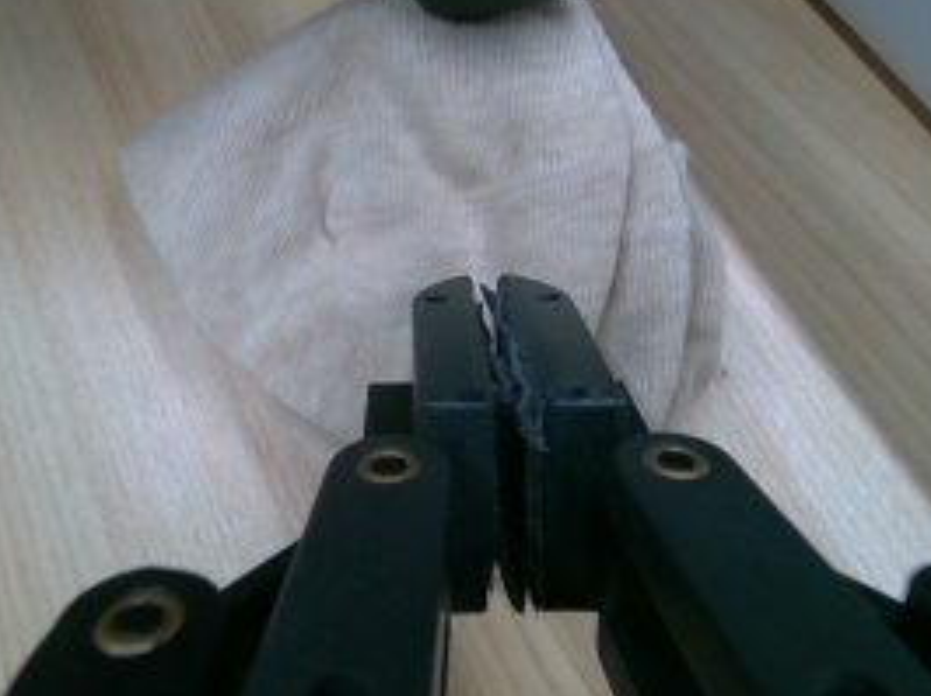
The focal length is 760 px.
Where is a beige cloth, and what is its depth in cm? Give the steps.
Position in the image: (414, 152)
Edge pixels: (258, 372), (652, 118)
Apparent size = sqrt((652 - 258)^2 + (372 - 118)^2) = 469 px
Real size ≈ 6.3 cm
Depth = focal length * real size / apparent size = 760 * 6.3 / 469 = 10.2 cm
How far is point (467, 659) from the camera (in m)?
0.11
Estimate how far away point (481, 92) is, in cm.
10.3
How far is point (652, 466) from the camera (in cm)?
6.5
